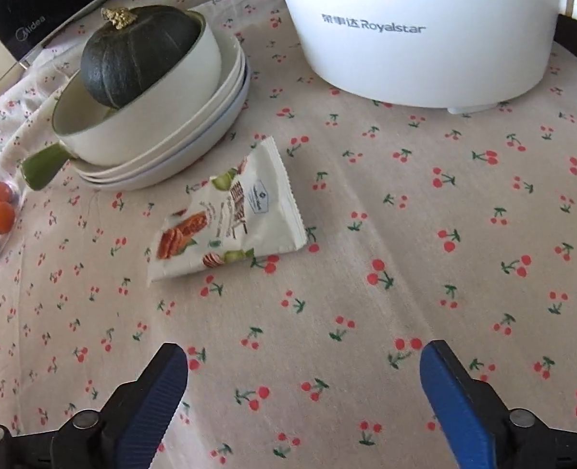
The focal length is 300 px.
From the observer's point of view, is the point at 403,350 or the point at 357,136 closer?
the point at 403,350

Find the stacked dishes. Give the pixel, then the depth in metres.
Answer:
(170, 147), 0.222 metres

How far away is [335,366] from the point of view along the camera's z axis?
15.1 cm

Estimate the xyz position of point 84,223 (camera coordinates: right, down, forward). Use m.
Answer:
(-0.177, -0.011, 0.262)

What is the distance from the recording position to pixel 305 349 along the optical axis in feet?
0.521

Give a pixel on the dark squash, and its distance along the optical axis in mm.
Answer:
[136, 51], 201 mm

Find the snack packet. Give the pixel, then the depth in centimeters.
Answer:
(227,221), 19.5 centimeters

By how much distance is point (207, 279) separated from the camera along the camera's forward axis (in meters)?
0.195

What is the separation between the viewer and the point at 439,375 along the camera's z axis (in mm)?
90

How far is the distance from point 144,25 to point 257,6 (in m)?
0.194

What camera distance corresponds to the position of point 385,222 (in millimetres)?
180

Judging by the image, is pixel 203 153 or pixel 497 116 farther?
pixel 203 153

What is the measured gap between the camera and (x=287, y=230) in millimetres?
180

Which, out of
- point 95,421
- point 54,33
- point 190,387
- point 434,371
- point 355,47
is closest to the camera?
point 95,421

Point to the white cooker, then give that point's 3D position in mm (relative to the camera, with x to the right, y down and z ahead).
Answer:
(415, 13), at (68, -123, 153)

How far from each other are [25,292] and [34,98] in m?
0.260

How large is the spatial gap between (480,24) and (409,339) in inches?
7.03

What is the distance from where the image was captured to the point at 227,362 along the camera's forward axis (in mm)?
166

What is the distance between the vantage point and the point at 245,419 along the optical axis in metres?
0.149

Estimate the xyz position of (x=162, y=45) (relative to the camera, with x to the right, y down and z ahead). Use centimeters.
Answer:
(-9.0, -13.4, 20.7)

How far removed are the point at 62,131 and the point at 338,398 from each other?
26.7 centimetres
